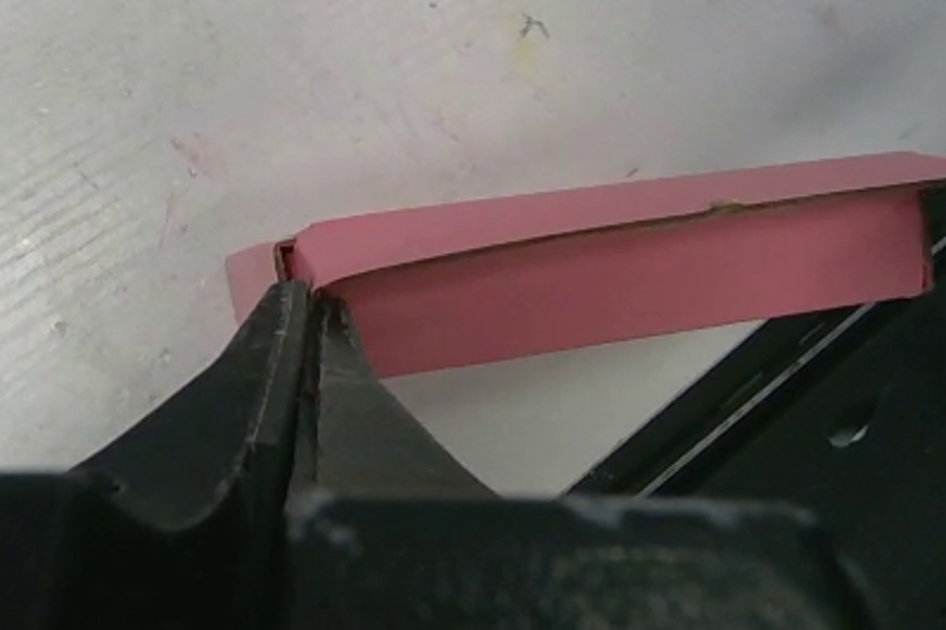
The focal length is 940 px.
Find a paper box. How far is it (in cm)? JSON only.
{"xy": [629, 283], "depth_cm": 16.0}
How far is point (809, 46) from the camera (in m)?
0.27
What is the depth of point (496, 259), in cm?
15.2
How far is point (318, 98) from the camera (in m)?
0.24
